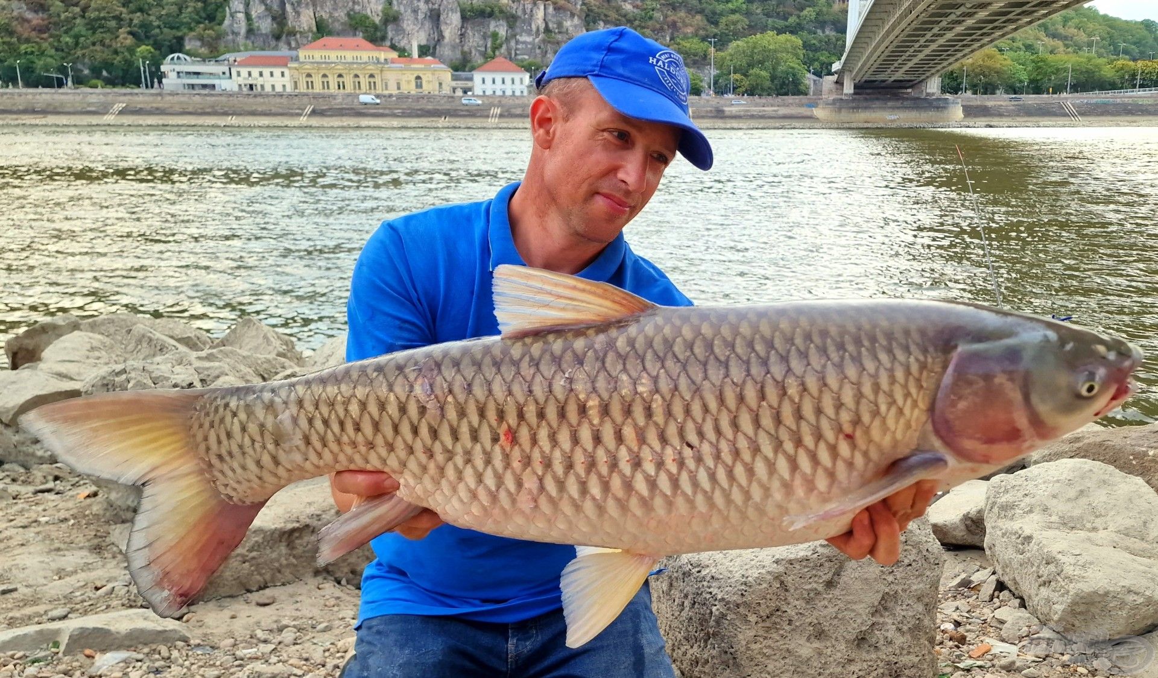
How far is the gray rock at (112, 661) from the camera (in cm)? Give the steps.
Endpoints: (87, 674), (132, 652)
Actual span ≈ 17.0 cm
Span in the image = sqrt((132 - 87)^2 + (674 - 652)^2) = 50 px
Focal length ≈ 980 px
Depth = focal length * actual span / span in the image = 980 * 17.0 / 50 = 333.2 cm
